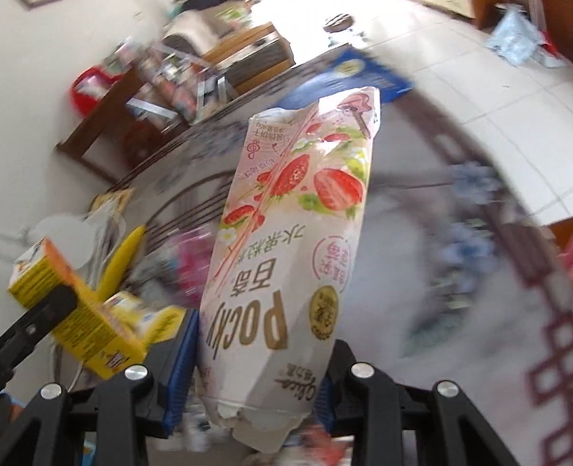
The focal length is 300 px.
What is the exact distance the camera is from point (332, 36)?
2.097 m

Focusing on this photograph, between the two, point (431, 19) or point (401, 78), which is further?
point (431, 19)

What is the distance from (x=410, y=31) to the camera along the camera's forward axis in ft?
6.112

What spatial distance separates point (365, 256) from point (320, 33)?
2.847m

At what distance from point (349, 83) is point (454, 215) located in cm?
32.4

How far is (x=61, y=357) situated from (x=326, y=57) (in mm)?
931

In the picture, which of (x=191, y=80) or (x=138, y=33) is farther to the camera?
(x=138, y=33)

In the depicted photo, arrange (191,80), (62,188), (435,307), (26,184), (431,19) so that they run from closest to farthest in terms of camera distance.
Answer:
1. (435,307)
2. (26,184)
3. (62,188)
4. (191,80)
5. (431,19)

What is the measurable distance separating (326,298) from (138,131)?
1089 mm

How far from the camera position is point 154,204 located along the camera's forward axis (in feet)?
1.945

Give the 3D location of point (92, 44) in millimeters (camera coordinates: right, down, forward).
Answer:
(-978, -1024, 1069)

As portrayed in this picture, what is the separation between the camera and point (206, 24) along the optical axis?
2.427m

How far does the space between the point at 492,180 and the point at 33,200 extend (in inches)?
39.21

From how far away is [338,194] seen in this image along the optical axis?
97 millimetres

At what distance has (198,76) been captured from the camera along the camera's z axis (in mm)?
1533

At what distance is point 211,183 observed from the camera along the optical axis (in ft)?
1.748

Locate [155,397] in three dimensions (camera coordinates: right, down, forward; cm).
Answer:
(-3.4, 4.5, 6.5)

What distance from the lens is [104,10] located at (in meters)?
1.269

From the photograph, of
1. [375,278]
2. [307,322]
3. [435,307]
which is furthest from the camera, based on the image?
[375,278]

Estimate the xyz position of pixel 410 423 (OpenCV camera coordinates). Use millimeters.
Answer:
(37, 52, 65)

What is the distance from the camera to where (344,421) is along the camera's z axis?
0.065 m

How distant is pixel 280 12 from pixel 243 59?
8.294 ft

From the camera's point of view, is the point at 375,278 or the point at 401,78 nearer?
the point at 375,278
